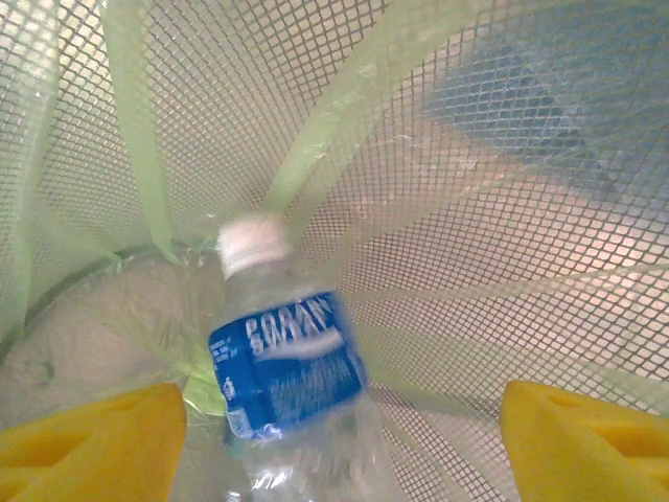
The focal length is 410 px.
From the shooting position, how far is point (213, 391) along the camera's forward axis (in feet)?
0.842

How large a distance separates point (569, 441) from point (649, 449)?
0.049 feet

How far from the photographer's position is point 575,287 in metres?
0.267

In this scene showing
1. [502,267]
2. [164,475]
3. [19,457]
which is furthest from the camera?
[502,267]

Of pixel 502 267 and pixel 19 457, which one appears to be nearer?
pixel 19 457

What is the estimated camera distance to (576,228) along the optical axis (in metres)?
0.259

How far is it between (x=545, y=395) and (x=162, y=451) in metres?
0.078

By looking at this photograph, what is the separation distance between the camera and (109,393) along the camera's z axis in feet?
0.772

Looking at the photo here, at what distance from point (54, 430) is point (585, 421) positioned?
92mm

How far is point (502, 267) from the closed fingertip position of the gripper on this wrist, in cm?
22.2

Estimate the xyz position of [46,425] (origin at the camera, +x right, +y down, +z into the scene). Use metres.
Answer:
(-0.051, 0.031, 0.072)

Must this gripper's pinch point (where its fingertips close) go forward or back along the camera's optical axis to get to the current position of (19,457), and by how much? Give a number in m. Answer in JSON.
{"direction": "back", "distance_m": 0.028}

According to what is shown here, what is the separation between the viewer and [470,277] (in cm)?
29.1

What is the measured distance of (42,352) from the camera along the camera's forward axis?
224 millimetres

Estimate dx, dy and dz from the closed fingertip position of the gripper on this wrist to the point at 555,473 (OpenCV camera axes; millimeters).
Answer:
(37, 4, -22)

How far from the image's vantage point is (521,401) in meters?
0.084

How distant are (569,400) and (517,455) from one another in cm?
1.7

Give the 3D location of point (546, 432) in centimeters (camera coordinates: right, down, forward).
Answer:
(3.9, 3.3, 7.5)

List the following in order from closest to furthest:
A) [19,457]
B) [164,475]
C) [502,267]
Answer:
1. [19,457]
2. [164,475]
3. [502,267]

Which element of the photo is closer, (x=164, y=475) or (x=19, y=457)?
(x=19, y=457)

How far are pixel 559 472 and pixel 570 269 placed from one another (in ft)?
0.759

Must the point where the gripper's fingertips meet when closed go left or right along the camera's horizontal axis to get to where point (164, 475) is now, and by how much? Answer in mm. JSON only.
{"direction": "left", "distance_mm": 38}

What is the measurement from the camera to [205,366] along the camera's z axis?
259 mm

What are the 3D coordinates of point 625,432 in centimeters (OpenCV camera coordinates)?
(5.0, 3.1, 7.0)

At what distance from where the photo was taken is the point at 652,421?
0.069 m
